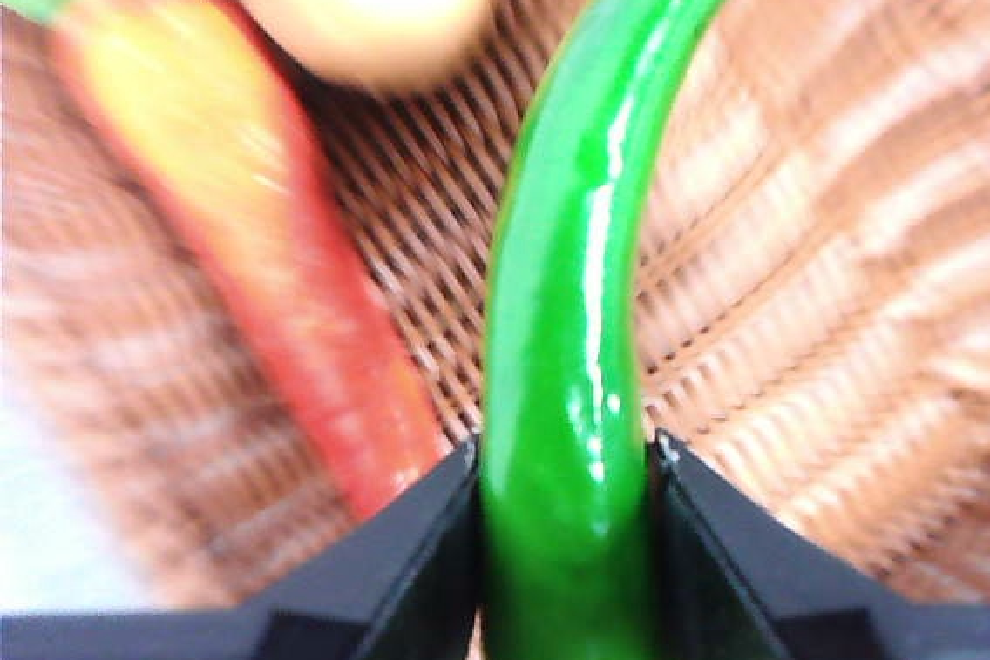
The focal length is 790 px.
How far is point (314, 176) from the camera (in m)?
0.184
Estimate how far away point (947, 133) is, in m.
0.169
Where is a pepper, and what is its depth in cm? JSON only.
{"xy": [168, 68], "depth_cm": 17.2}
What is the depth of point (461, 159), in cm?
20.8
